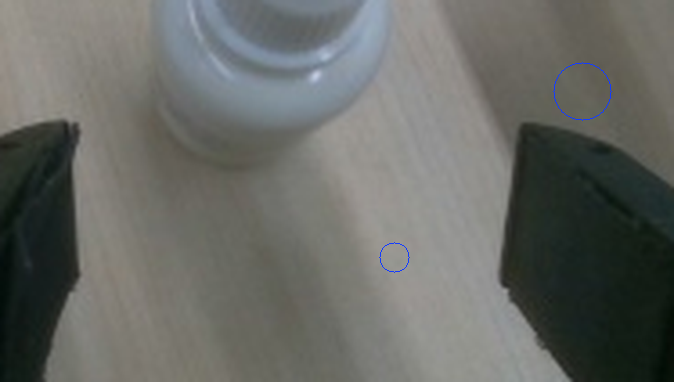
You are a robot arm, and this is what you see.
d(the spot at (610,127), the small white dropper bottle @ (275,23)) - 10 cm
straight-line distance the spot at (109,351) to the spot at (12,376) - 7 cm
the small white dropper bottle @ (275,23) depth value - 9 cm
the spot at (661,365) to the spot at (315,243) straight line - 8 cm
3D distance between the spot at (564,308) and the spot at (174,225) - 7 cm
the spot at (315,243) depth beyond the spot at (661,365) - 7 cm
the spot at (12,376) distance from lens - 7 cm
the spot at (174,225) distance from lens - 14 cm
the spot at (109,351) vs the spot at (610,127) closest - The spot at (109,351)
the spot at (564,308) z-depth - 9 cm
